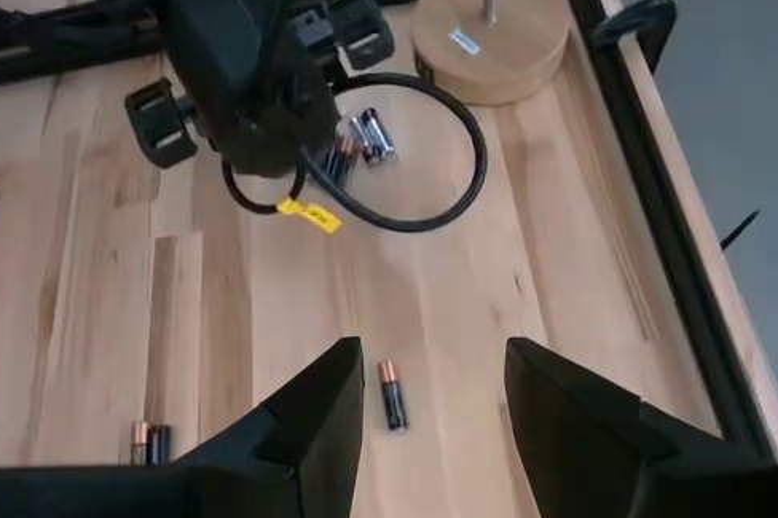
### Which do the jaws come closer to, the black-and-copper battery at <396, 415> or the round wooden disc?
The black-and-copper battery.

### is the small dark battery at <158, 443> on the gripper's right side
Answer yes or no.
No.

### how much further does the gripper need to advance to be level with the small dark battery at <158, 443>
21 cm.

### From the end effector's own viewpoint, up or down to point at the small dark battery at <158, 443>?
Down.

